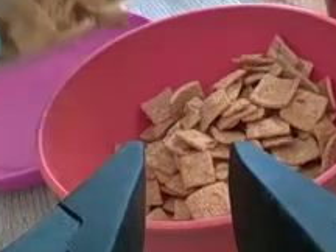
Report the depth value at the red bowl seen at x=215, y=119. (Unit: centimeters) Roughly is fine. Use a full sentence.

The red bowl seen at x=215, y=119 is at a depth of 27 centimeters.

in the picture how much farther away point x=160, y=142 is than point x=22, y=251
(Unit: centimeters) Roughly is fine. Use a full sentence.

The depth of point x=160, y=142 exceeds that of point x=22, y=251 by 20 centimeters.

What is the direct line distance between the red bowl seen at x=215, y=119 and point x=305, y=164, in centimeters? Roughly is fine. Use a full sentence.

The estimated distance from point x=305, y=164 to the red bowl seen at x=215, y=119 is 5 centimeters.

From the camera, how far is point x=224, y=232, in centimeters? Roughly is fine. Tell me briefly.

The camera depth at point x=224, y=232 is 18 centimeters.

What distance separates point x=249, y=63 from the camera, in centimeters? Roughly is fine. Use a full sentence.

In this image, the depth of point x=249, y=63 is roughly 28 centimeters.

Give the depth of point x=78, y=173 relative to the camera. (Unit: centimeters) Roughly is fine. Use a full sentence.

The distance between the camera and point x=78, y=173 comes out to 25 centimeters.

From this vantage point, how far off is point x=305, y=164, in centimeters? Roughly is fine. Use a full sentence.

From where the picture was taken, point x=305, y=164 is about 24 centimeters away.

Depth to point x=322, y=227, please. (Unit: centimeters) Roughly is fine. Tell me briefly.

Point x=322, y=227 has a depth from the camera of 7 centimeters.

